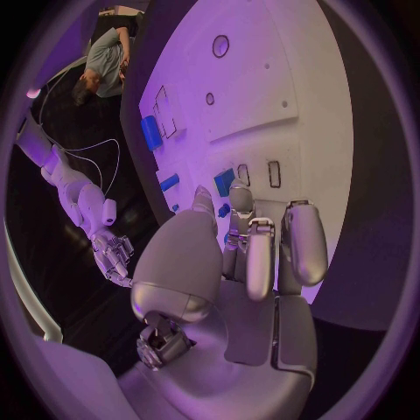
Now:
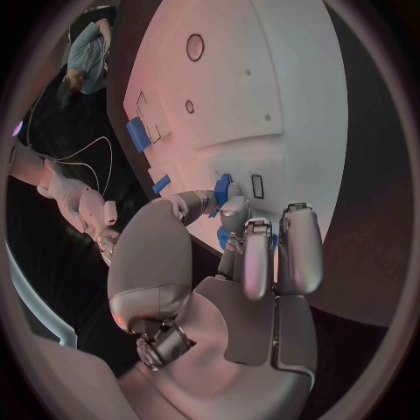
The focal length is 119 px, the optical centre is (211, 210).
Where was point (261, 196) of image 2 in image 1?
[277, 185]
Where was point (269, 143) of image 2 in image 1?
[285, 129]
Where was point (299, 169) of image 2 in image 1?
[314, 153]
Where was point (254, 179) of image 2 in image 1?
[271, 166]
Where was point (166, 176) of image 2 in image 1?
[175, 175]
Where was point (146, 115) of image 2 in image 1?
[163, 111]
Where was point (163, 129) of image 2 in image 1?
[179, 123]
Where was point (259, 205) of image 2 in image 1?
[275, 195]
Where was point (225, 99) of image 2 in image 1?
[245, 89]
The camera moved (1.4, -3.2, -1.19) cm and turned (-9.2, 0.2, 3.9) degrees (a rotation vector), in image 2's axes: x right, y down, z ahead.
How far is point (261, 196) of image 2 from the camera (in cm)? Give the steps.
Same point in image 1: (277, 185)
Lens distortion: too large to triangulate
Estimated depth ≈ 12.1 cm
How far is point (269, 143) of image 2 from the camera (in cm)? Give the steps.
Same point in image 1: (285, 129)
Lens distortion: too large to triangulate
Estimated depth ≈ 9.0 cm
